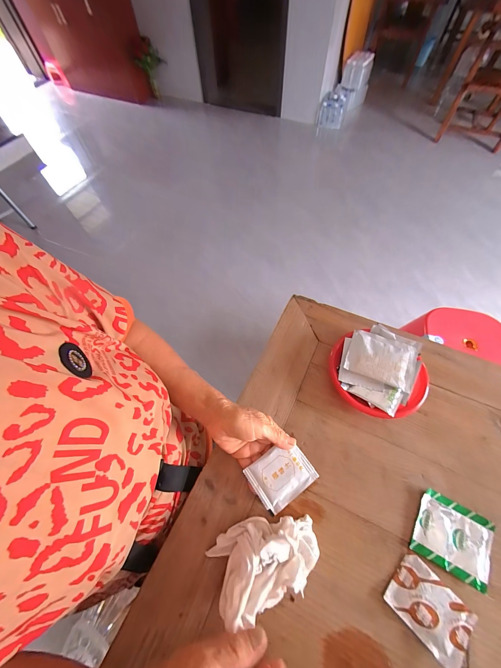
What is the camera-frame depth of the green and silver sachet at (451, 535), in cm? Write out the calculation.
Edge pixels: (427, 489), (485, 593)
Actual span parallel to the image plane ~ 14.3 cm
Span in pixels = sqrt((485 - 427)**2 + (593 - 489)**2) = 119 px
Focal length ~ 250 px
Depth = focal length * actual span / span in pixels = 250 * 14.3 / 119 = 30.0 cm
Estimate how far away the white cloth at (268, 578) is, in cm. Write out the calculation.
Edge pixels: (252, 517), (252, 627)
Actual span parallel to the image plane ~ 12.5 cm
Span in pixels = 627 - 517 = 110 px
Depth = focal length * actual span / span in pixels = 250 * 12.5 / 110 = 28.4 cm
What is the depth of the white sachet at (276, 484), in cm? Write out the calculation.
Edge pixels: (256, 495), (305, 456)
Actual span parallel to the image plane ~ 8.3 cm
Span in pixels = sqrt((305 - 256)**2 + (495 - 456)**2) = 63 px
Depth = focal length * actual span / span in pixels = 250 * 8.3 / 63 = 32.9 cm
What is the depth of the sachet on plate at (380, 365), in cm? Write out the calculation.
Edge pixels: (348, 346), (416, 371)
Actual span parallel to the image plane ~ 11.3 cm
Span in pixels = sqrt((416 - 348)**2 + (371 - 346)**2) = 72 px
Depth = focal length * actual span / span in pixels = 250 * 11.3 / 72 = 39.2 cm
